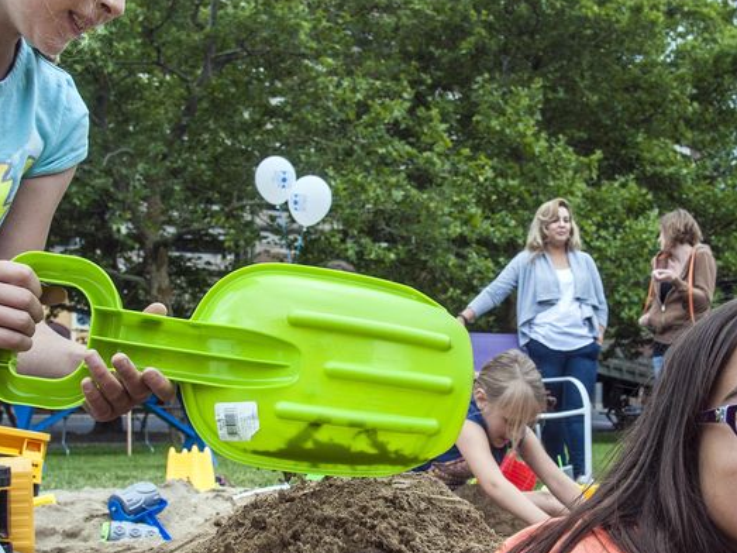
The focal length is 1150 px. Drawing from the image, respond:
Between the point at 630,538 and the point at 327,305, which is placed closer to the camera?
the point at 630,538

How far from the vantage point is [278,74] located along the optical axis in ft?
47.9

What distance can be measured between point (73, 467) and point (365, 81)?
6777 mm

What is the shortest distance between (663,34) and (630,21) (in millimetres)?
1017

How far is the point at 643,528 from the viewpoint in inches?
61.8

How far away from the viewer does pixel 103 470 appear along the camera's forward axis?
9.27 meters

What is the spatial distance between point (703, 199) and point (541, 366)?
13410 mm

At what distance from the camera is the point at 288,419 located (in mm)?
2006

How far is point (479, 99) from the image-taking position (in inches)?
688

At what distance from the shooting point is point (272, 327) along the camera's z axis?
2013mm

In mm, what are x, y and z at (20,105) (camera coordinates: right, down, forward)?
(-659, -324, 2245)

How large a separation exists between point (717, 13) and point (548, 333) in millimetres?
15376

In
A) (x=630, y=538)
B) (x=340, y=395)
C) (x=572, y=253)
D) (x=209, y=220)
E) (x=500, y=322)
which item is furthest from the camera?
(x=500, y=322)

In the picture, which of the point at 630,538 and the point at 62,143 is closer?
the point at 630,538

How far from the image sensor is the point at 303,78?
47.7ft

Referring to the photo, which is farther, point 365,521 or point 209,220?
point 209,220

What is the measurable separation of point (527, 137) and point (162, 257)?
5683mm

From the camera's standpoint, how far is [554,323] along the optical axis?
6.43 m

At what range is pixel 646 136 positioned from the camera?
1949 centimetres

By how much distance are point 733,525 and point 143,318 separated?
1.00m

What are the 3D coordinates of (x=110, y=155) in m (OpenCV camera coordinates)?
(-2.98, -1.39, 13.63)

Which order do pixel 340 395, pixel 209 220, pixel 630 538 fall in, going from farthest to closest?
1. pixel 209 220
2. pixel 340 395
3. pixel 630 538

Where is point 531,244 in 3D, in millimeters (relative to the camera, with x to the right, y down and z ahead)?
(933, -179, 6510)
